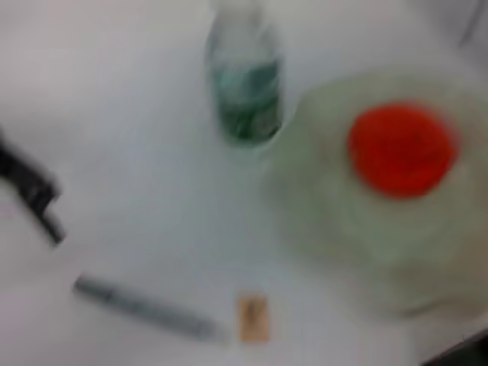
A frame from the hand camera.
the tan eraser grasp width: 0.023 m.
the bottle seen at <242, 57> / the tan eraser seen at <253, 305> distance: 0.189 m.
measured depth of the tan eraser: 0.363 m.
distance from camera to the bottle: 0.334 m.
